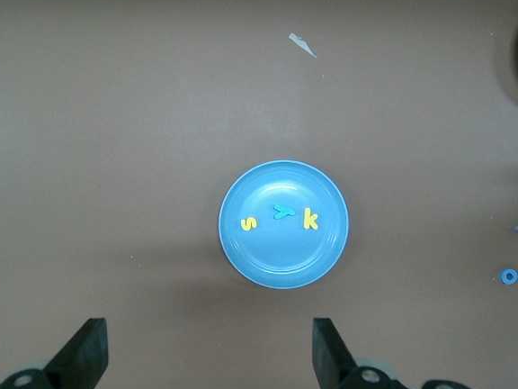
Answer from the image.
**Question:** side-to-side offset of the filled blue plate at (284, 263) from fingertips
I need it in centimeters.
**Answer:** 9.1 centimeters to the right.

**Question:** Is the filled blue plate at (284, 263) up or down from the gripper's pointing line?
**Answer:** Down.

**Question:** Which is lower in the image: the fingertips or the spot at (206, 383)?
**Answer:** The spot at (206, 383).

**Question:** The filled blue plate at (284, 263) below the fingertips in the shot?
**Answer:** No.

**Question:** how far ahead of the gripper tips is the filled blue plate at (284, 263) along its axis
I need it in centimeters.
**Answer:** 38.0 centimeters.

